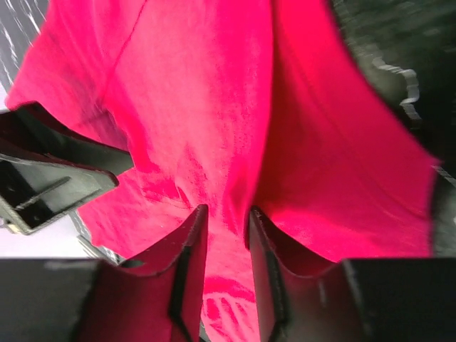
Prompt: Does the TCP fall short of the red shirt at (213, 107) after 4 cm along its heading? Answer in JSON.
Response: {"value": true}

Prompt: For alignment with the red shirt at (213, 107), what lateral step should the arm take in centimetres? Answer in JSON. Positive means left.
Response: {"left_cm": 0.8}

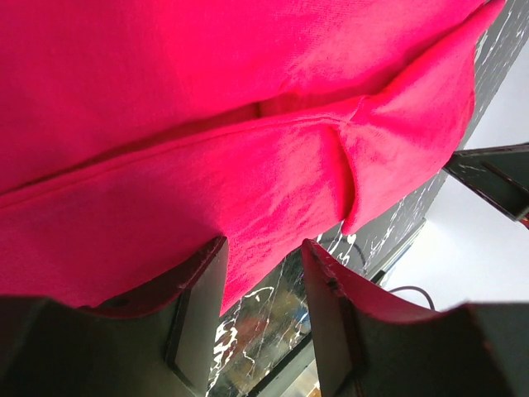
Prompt: For alignment with the red cloth at (207, 124), what lateral step should the arm take in centimetres? Answer in JSON. Count left as positive.
Response: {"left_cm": 1.7}

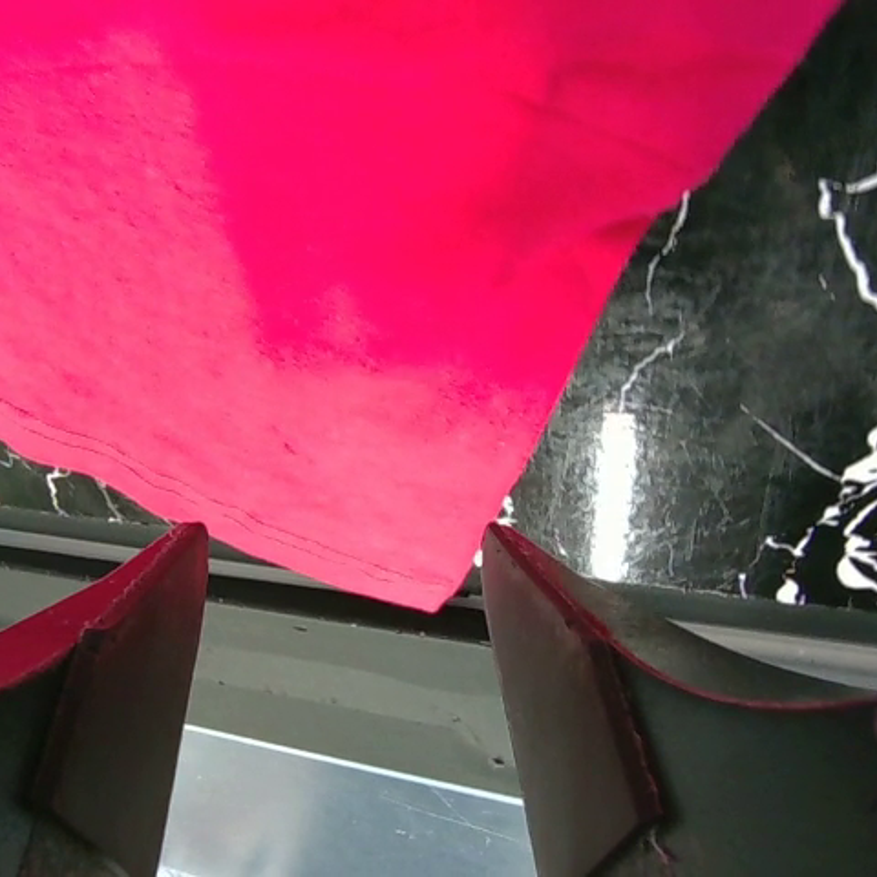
Prompt: For alignment with the red cloth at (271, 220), what lateral step should the arm take in centimetres? Answer in JSON. Count left as positive.
Response: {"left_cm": 1.6}

